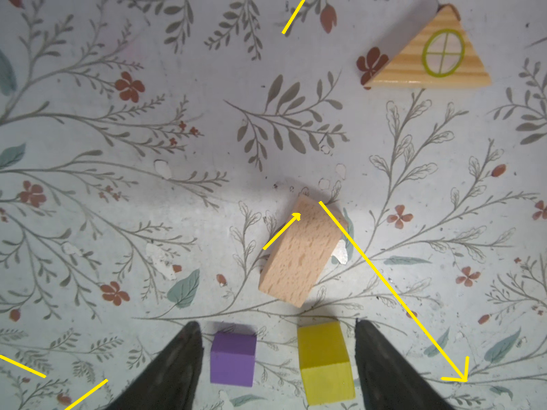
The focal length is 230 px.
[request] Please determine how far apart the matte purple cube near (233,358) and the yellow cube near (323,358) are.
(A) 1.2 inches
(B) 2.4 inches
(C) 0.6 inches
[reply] (B)
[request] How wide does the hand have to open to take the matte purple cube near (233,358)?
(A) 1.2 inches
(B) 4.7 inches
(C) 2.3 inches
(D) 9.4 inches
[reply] (A)
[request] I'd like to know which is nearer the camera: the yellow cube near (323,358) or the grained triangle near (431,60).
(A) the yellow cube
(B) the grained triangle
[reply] (B)
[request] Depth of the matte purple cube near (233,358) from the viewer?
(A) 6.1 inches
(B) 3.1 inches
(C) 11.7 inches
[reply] (A)
